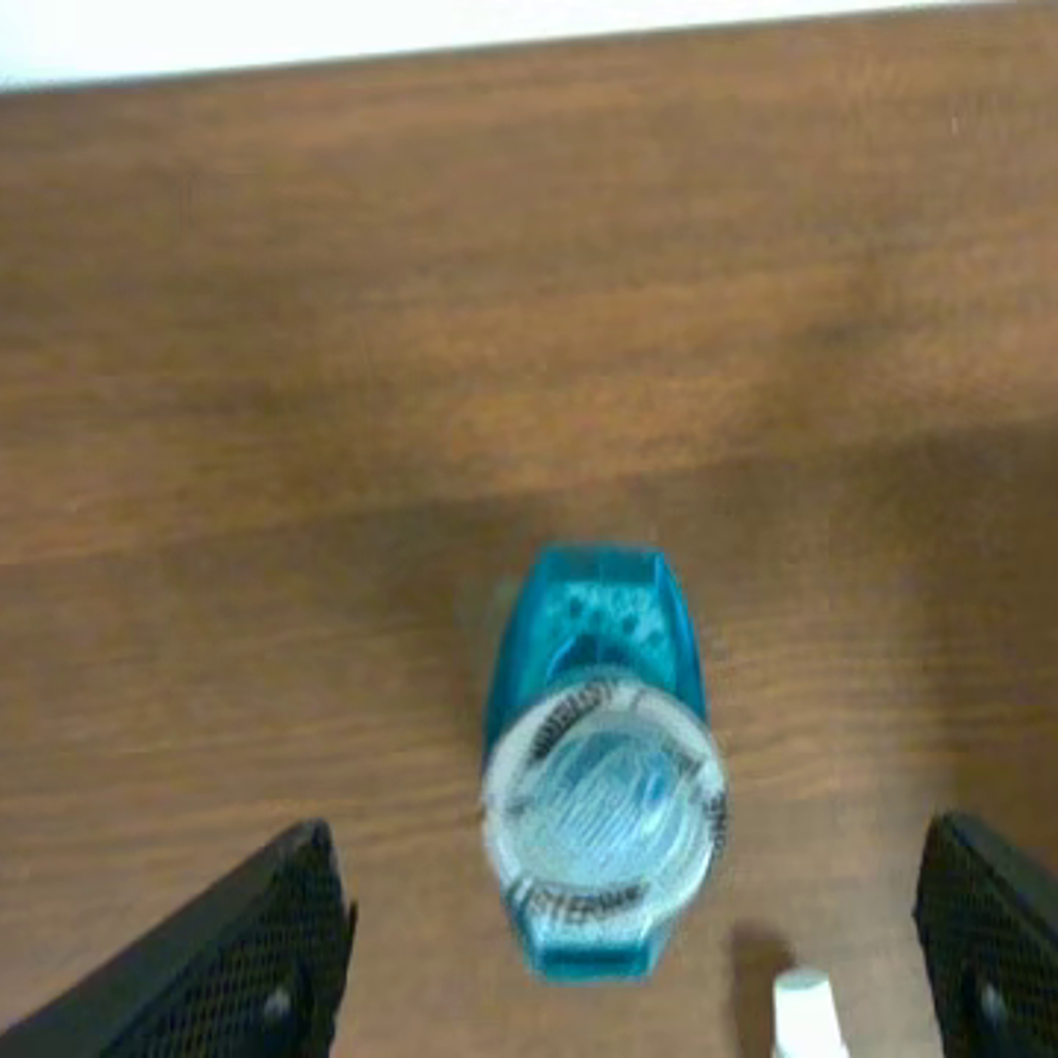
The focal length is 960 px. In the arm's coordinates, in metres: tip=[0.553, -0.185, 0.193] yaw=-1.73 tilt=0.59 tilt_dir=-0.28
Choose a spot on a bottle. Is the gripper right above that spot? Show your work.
Bottle: at (603, 774)
Where the gripper would land: (613, 809)
Offset right in the picture ~ -0.002 m
Offset up in the picture ~ 0.005 m
Picture right, in the arm's axes = (cos(yaw), sin(yaw)) = (cos(-1.73), sin(-1.73)) = (-0.159, -0.987)
Picture up, in the arm's axes = (-sin(yaw), cos(yaw)) = (0.987, -0.159)
Move = offset right * picture right + offset up * picture up = -0.002 * (-0.159, -0.987) + 0.005 * (0.987, -0.159) = (0.005, 0.001) m
Goal = tip + move = (0.553, -0.185) + (0.005, 0.001) = (0.558, -0.184) m
Distance to move = sqrt(0.005**2 + 0.001**2) = 0.005 m
Lined up (within 0.02 m)? 0.005 < 0.02, so yes
